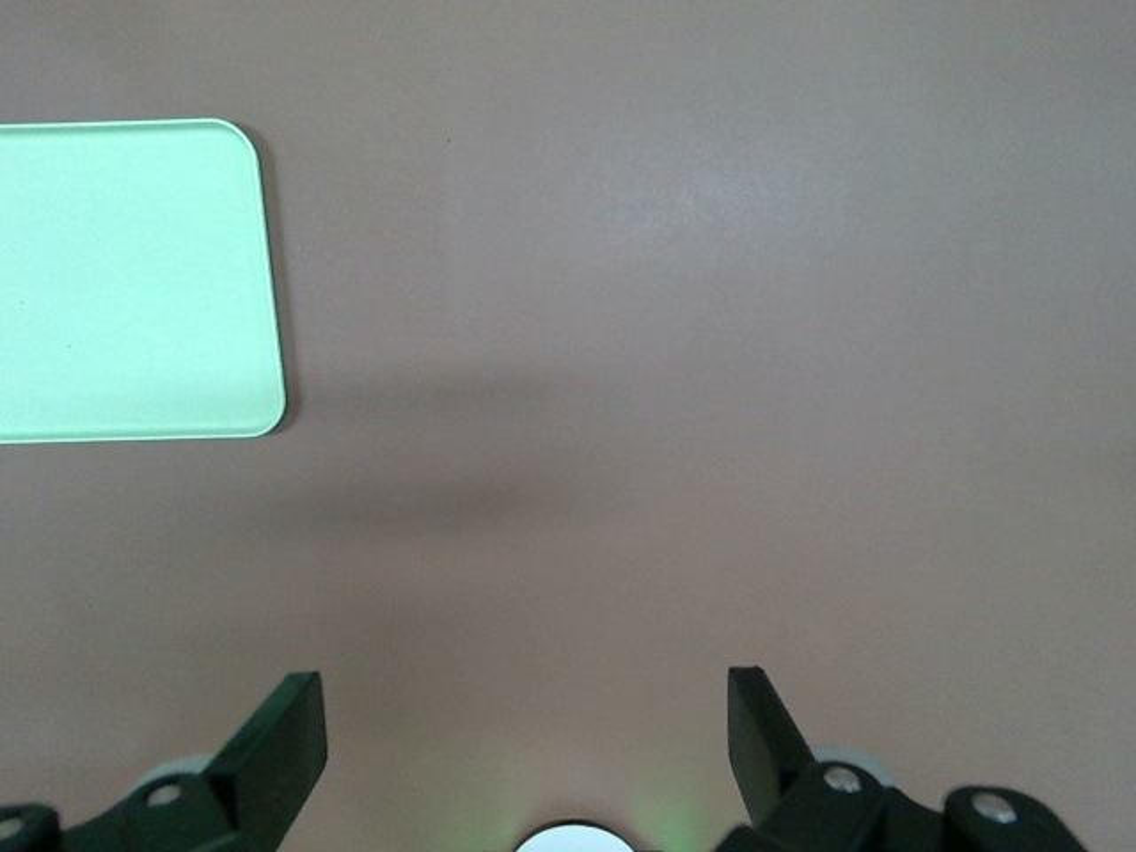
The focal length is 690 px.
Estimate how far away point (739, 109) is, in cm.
55.1
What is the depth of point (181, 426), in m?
0.613
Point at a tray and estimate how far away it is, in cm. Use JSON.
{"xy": [139, 336], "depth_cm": 59.6}
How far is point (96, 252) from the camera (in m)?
0.582
